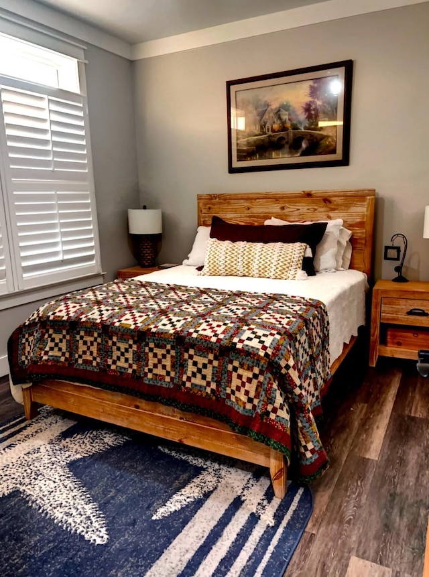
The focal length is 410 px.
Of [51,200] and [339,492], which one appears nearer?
[339,492]

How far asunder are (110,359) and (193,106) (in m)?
2.83

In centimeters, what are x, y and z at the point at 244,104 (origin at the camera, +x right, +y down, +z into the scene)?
(27, -164, 365)

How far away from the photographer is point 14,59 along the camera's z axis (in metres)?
3.01

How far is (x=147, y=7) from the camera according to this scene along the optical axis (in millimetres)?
3162

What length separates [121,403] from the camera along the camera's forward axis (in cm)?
207

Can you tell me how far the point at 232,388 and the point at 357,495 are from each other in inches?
27.4

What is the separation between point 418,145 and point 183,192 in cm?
214

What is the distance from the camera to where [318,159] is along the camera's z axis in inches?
136

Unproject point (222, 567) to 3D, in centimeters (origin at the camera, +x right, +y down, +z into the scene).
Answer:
(3, 96, 141)

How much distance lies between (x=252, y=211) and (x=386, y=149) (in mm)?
1180

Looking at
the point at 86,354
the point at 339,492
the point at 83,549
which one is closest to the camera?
the point at 83,549

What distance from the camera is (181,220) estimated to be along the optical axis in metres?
4.19

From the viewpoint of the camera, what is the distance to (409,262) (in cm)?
325

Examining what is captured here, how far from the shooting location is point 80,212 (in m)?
3.57

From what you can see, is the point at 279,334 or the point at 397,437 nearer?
the point at 279,334

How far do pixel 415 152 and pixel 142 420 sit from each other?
108 inches

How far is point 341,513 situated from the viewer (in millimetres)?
1635

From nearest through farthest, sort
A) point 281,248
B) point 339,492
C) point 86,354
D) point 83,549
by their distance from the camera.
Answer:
point 83,549
point 339,492
point 86,354
point 281,248

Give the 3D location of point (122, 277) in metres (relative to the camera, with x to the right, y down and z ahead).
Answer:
(-0.90, -0.10, 4.00)

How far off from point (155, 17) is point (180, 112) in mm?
822

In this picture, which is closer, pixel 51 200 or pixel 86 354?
pixel 86 354

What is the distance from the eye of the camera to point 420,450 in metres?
2.03
